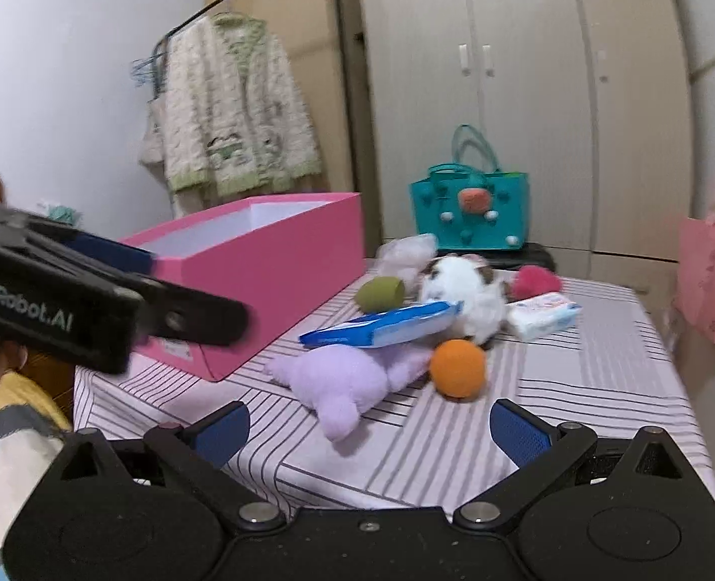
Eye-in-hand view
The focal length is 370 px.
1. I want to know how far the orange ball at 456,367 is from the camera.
Around 24.4 centimetres
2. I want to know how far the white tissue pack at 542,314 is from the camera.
Around 31.8 centimetres
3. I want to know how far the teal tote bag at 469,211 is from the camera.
Around 92.4 centimetres
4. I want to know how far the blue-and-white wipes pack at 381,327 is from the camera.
Around 24.1 centimetres
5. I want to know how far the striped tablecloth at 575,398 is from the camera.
Around 23.3 centimetres
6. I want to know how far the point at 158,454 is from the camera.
Around 6.9 centimetres
